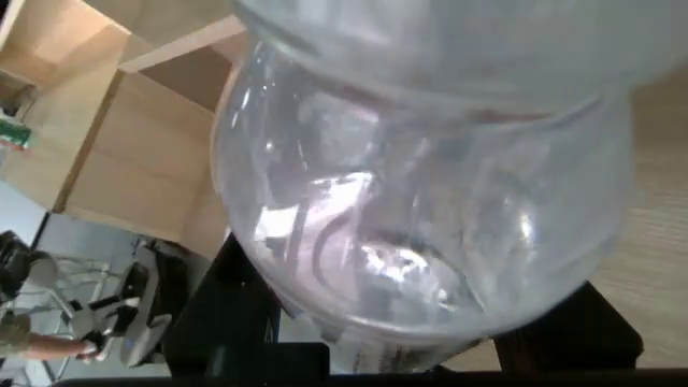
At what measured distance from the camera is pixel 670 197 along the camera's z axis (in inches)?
12.47

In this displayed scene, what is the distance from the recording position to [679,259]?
300 mm

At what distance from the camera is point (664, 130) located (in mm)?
335

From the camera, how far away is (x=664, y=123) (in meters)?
0.337

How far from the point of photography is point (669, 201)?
0.316m

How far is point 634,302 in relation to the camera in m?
0.309

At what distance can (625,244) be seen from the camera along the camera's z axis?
326mm

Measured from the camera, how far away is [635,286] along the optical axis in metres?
0.312
